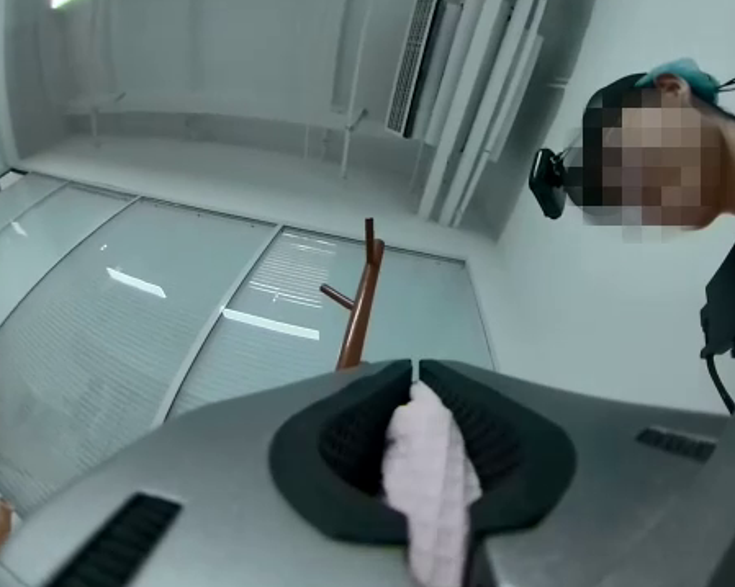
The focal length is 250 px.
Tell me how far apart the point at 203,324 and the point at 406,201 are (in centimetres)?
138.1

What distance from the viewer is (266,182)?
5.036ft

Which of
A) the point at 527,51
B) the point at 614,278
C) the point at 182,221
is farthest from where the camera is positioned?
the point at 182,221

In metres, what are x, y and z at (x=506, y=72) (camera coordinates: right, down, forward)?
(0.680, -1.102, 0.799)

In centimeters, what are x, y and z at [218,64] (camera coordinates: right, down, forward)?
(-132.9, -175.1, 135.7)

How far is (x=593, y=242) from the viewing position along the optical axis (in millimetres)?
686

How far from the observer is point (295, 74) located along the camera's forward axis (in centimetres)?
140.7

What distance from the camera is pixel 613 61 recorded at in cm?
40.5

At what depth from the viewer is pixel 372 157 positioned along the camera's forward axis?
183.6 cm

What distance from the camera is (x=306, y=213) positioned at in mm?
1365

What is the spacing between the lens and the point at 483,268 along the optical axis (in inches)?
49.64

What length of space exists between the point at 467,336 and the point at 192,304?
109.1cm

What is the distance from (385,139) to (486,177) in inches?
34.56

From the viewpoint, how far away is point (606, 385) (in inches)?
22.55

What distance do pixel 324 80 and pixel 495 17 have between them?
4.213 ft

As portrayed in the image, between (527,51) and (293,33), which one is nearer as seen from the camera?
(527,51)

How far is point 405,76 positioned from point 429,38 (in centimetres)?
25.4

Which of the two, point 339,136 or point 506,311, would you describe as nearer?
point 506,311

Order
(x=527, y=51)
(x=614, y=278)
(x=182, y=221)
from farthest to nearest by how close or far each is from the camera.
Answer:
(x=182, y=221)
(x=527, y=51)
(x=614, y=278)

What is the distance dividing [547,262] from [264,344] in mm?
1217

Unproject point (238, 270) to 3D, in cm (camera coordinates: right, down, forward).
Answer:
(-56.1, -8.2, 103.7)

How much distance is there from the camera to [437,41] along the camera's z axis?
846 millimetres

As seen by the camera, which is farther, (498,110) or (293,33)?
(293,33)
